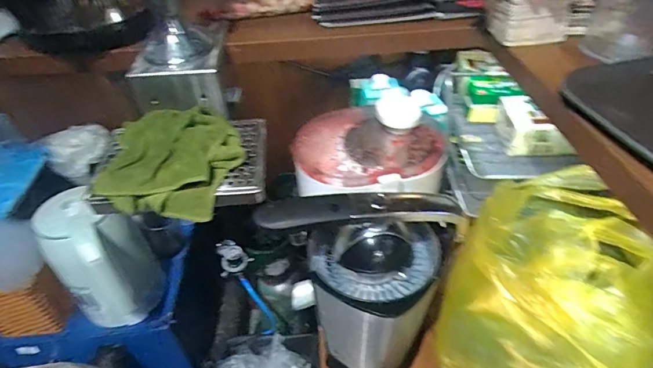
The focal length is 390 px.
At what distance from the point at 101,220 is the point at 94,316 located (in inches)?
9.55

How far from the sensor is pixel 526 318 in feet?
1.47

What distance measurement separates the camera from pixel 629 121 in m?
0.43

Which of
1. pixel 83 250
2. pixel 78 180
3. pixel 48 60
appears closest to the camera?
pixel 83 250

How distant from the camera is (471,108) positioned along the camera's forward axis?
0.74 meters

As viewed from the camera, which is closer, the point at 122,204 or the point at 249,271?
the point at 122,204

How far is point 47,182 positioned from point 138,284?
13.46 inches

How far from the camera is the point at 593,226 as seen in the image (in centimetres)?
49.5

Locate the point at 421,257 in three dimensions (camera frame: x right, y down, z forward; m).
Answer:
(0.118, 0.091, 0.486)

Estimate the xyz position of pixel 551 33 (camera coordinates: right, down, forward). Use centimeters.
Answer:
(32.5, -21.7, 56.9)

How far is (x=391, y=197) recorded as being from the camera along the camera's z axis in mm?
428

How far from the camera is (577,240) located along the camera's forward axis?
49.4 centimetres

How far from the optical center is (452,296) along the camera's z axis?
0.51 m

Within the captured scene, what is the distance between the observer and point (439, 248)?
0.46 metres

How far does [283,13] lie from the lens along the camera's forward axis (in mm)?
704

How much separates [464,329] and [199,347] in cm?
76.7

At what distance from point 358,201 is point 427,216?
0.08 m

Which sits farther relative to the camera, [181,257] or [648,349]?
[181,257]

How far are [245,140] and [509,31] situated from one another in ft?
1.38

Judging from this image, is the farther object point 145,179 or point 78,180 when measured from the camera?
point 78,180

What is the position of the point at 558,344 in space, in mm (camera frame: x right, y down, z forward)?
(259, 179, 438)

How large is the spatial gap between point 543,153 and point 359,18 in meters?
0.38

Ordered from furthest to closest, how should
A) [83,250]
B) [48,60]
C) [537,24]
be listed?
[48,60] > [83,250] > [537,24]
